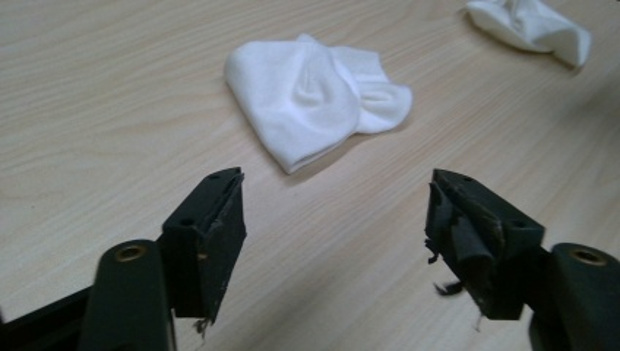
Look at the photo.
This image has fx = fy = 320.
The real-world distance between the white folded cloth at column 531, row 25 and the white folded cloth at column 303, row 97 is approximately 21.2 centimeters.
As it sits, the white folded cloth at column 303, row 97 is 1.8 centimeters tall.
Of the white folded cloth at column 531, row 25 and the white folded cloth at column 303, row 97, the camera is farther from the white folded cloth at column 531, row 25.
